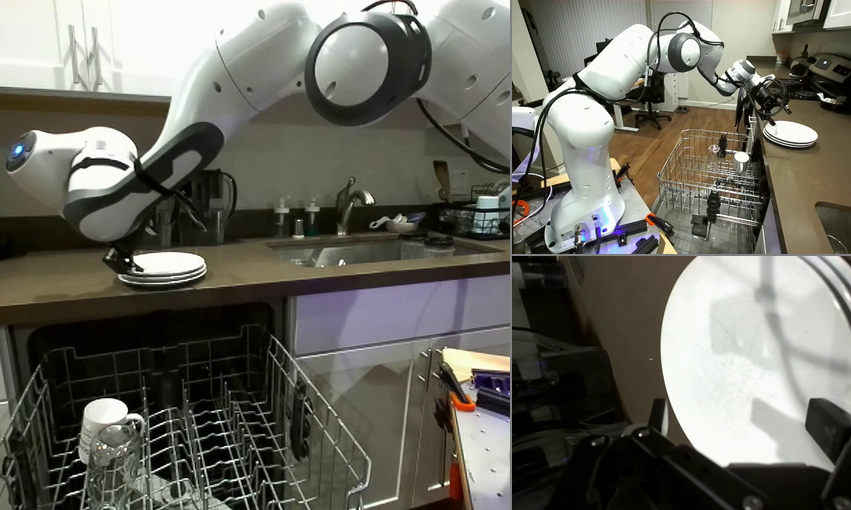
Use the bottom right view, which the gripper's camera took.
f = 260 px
[request] Would you say the top plate at column 731, row 372 is behind pixel column 569, row 305, depth-wise, from the camera's view? Write 1 for yes and 0 for no.
[reply] 0
[request] Depth to pixel column 823, row 435, please. Give it in centimetres.
[reply] 14.0
[request] Depth comparison between pixel column 596, row 284 and pixel column 741, row 429: which is farther?
[reply] pixel column 596, row 284
[request] For pixel column 546, row 362 and pixel column 843, row 376, which is farther from the camera?
[reply] pixel column 546, row 362
[request] What distance is pixel column 577, row 357 from the camera at, in centimetres?
[reply] 53.8
[request] How far from pixel column 569, row 305 is the top plate at column 731, row 372, in centimetres?
[reply] 62.9
